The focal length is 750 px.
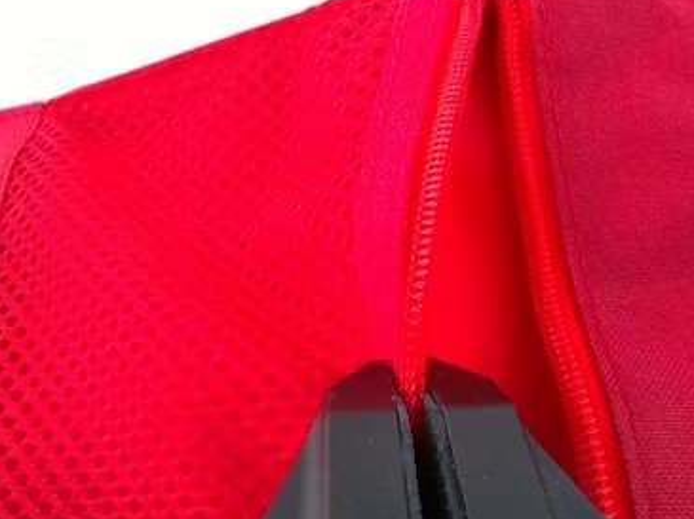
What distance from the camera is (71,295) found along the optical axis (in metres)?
0.144

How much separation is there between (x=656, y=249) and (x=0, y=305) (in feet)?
0.398

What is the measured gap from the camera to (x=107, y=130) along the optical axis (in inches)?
6.37

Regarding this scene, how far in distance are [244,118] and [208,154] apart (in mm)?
10

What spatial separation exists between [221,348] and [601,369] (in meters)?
0.059

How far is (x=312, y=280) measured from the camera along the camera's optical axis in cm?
12.0

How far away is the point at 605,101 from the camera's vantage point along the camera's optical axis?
0.119 metres

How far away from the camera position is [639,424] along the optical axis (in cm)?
9.7

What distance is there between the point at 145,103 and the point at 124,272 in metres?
0.040

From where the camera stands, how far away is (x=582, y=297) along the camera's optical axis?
0.106 meters

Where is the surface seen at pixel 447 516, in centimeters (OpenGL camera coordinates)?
(0.9, -2.3, -6.5)

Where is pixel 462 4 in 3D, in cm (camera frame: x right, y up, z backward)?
(1.9, 4.2, -12.6)

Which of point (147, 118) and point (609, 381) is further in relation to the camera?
point (147, 118)

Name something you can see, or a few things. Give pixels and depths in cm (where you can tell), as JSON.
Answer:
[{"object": "mesh panel", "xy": [162, 367]}, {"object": "zipper", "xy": [445, 126], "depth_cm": 11.5}]

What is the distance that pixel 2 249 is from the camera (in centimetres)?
15.7

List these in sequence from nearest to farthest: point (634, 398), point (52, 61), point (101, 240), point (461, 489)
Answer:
point (461, 489)
point (634, 398)
point (101, 240)
point (52, 61)

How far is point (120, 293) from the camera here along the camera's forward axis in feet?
0.458

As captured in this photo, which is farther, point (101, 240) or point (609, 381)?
point (101, 240)
